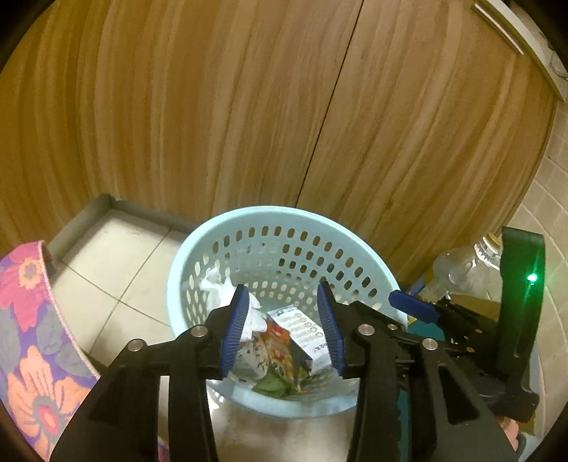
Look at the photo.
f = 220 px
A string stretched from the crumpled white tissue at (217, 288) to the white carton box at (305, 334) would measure fifteen centimetres.
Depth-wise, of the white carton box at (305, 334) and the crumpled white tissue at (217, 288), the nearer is the crumpled white tissue.
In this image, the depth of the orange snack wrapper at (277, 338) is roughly thirty centimetres.
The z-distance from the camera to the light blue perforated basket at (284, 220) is thirty-two centimetres.
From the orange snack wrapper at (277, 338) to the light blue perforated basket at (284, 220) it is seventeen centimetres.
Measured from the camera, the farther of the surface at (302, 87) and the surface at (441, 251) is the surface at (441, 251).
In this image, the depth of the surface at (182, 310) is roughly seventeen centimetres.
